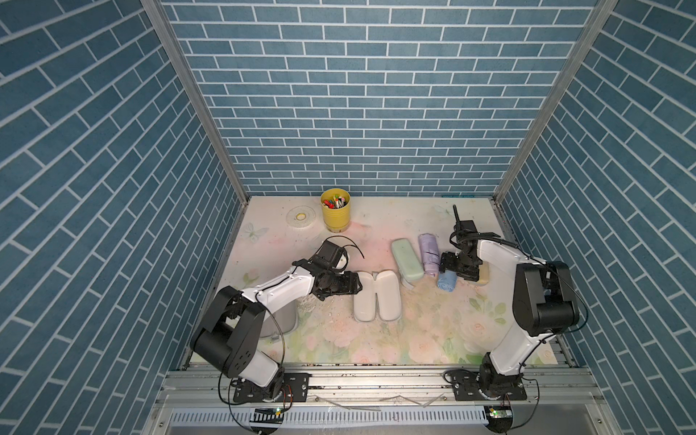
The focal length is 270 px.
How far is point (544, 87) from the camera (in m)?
0.90
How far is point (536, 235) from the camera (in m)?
1.02
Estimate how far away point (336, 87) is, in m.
0.89
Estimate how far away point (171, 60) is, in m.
0.79
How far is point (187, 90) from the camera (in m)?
0.86
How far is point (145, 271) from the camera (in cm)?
70.3
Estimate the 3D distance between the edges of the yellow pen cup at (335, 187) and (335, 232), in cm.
18.3
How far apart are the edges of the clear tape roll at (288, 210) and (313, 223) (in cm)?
12.8
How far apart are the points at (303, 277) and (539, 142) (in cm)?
98.7
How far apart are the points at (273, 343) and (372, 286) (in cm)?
36.6
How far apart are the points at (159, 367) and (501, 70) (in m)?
1.35
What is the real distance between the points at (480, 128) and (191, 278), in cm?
115.4
